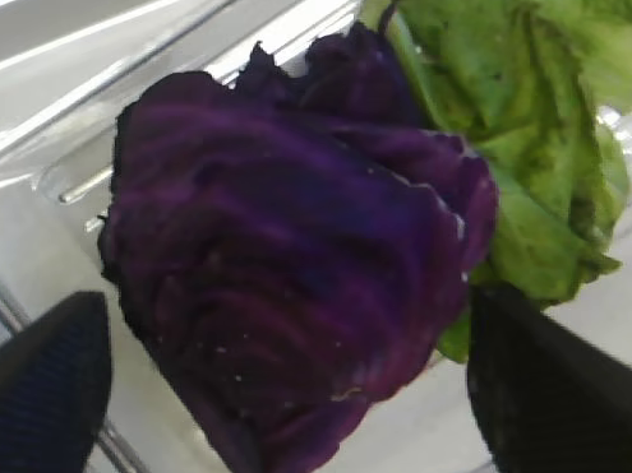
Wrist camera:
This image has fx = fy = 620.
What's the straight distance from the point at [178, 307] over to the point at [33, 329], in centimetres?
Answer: They're about 6.2 cm apart.
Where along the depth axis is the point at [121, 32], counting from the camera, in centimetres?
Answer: Its depth is about 17.2 cm.
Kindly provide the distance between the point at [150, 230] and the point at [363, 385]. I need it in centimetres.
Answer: Approximately 7.0 cm.
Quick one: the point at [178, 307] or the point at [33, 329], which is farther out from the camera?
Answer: The farther one is the point at [178, 307].
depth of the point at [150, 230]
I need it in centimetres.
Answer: It's 15.4 cm away.
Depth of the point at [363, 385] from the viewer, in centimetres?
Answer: 17.2 cm or so.
